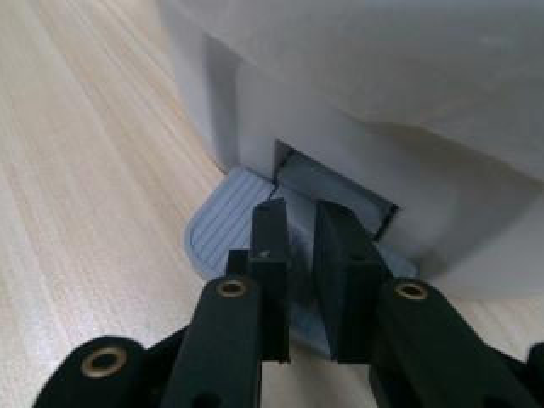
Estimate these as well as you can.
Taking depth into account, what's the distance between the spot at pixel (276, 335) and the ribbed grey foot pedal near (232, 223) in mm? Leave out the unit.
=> 35
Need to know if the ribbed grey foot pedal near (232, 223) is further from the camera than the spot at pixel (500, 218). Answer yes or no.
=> yes
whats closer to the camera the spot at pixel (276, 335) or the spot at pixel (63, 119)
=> spot at pixel (276, 335)
